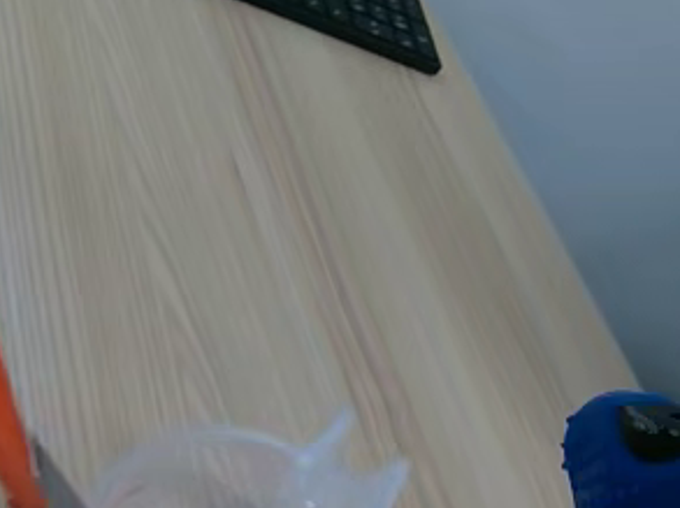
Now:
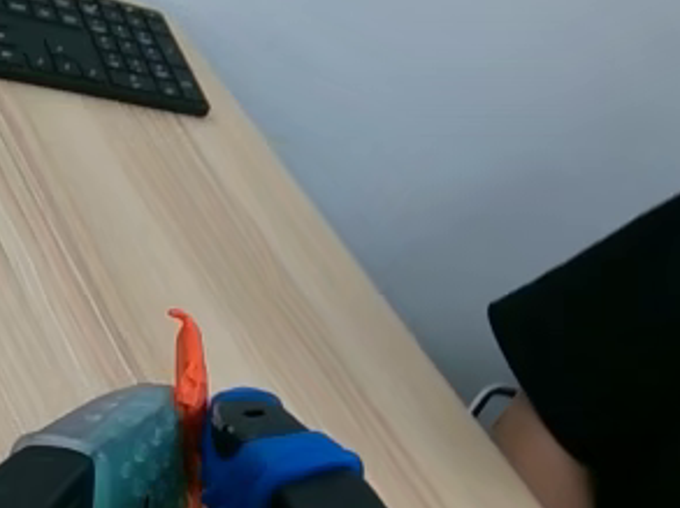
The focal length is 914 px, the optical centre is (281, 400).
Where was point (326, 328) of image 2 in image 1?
[530, 310]
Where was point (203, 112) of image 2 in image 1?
[434, 70]
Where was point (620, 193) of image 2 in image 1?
out of view
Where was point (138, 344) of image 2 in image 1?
[356, 295]
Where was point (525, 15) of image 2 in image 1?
out of view
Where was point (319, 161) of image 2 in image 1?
[530, 141]
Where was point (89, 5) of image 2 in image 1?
out of view
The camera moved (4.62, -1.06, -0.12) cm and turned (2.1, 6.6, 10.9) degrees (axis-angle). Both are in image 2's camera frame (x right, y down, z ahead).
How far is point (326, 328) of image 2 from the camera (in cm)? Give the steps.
In image 1: (530, 310)
Lens distortion: small
Without the rotation = (530, 310) rotated by (-2.1, -6.6, -10.9) degrees = (402, 311)
Shift in x = 402 - 326 = 76 px
Pixels from centre = 402 - 281 = 121 px
Depth = (focal length * move right - pixels from centre * move ahead) / shift = (914 * 4.62 - 121 * (-0.12)) / 76 = (4222.68 - (-14.52)) / 76 = 4237.2 / 76 = 55.8 cm
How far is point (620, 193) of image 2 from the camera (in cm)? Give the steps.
In image 1: out of view, so can't triangulate
Estimated depth ~ 78.9 cm
